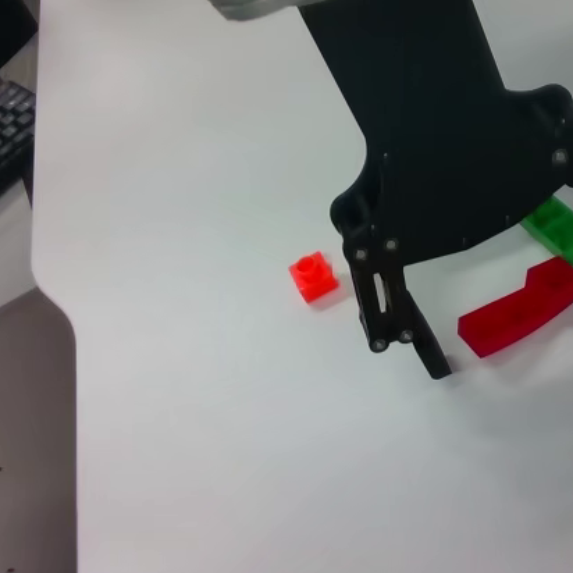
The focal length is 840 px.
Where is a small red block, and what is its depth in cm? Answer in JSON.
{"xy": [313, 274], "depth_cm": 34.6}
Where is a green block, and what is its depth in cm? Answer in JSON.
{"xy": [554, 224], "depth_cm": 32.7}
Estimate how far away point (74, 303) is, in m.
0.394
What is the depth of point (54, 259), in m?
0.416
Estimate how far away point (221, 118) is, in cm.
44.3
